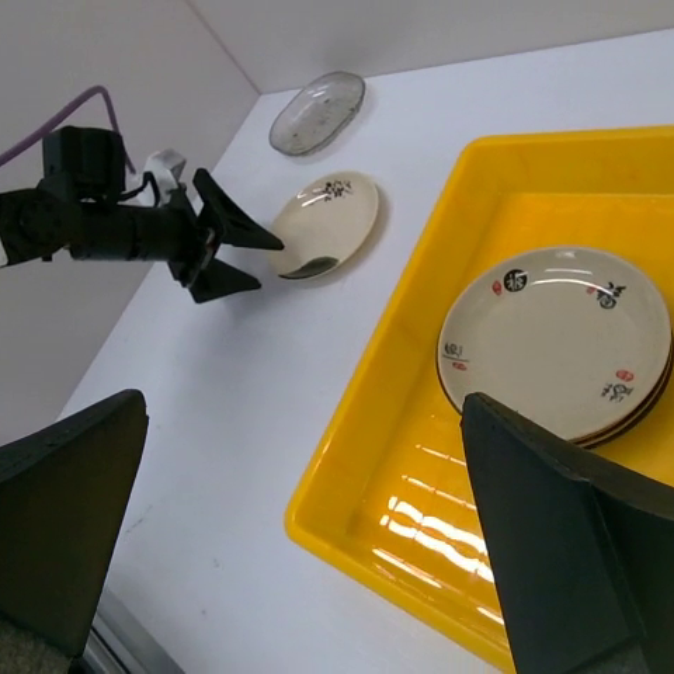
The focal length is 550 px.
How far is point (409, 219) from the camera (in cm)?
57.1
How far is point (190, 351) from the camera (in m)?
0.665
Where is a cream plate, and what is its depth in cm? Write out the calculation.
Position in the image: (560, 330)
Opposite edges: (451, 309), (664, 366)
Span in the image = √((664 − 451)² + (366 − 309)²) = 220 px
Physical span ≈ 14.8 cm
Depth = focal length × physical span ÷ span in the image = 550 × 14.8 ÷ 220 = 37.0 cm
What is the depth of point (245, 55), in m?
0.837
